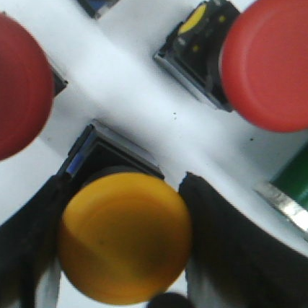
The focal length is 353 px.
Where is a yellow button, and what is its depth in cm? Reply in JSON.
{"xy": [125, 236], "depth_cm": 9.6}
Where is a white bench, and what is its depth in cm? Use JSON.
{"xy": [110, 78], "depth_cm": 16.3}
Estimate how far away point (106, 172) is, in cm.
13.1
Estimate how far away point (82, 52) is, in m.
0.16
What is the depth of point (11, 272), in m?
0.07
